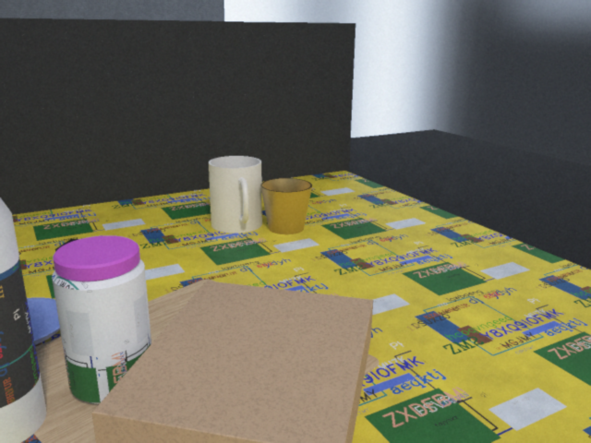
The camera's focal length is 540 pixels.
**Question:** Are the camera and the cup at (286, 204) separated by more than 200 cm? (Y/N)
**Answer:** N

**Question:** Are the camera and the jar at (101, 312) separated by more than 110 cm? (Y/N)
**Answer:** N

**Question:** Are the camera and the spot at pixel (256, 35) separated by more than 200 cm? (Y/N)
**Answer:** N

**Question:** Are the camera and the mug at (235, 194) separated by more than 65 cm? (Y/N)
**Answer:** Y

